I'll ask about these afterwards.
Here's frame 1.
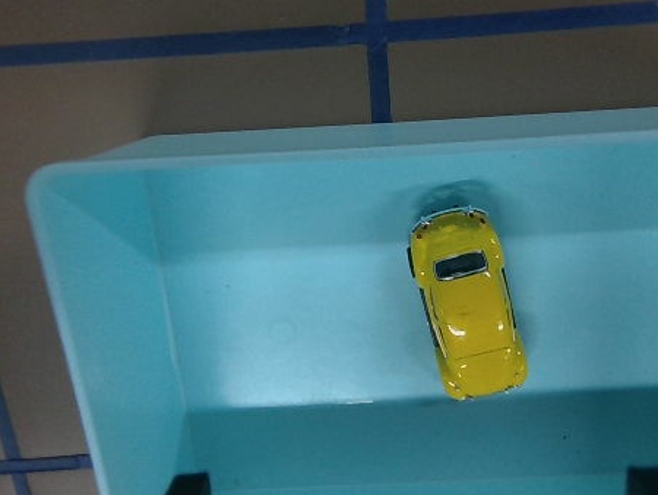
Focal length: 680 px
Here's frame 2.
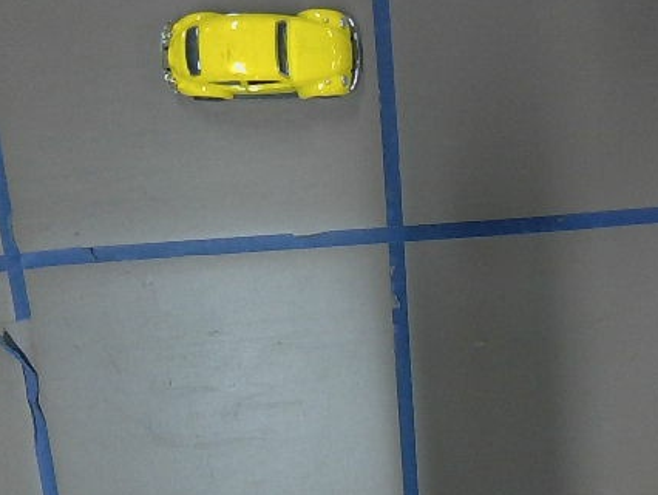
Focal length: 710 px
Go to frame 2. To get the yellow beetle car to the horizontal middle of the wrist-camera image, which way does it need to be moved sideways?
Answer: right
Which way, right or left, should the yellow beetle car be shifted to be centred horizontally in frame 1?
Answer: left
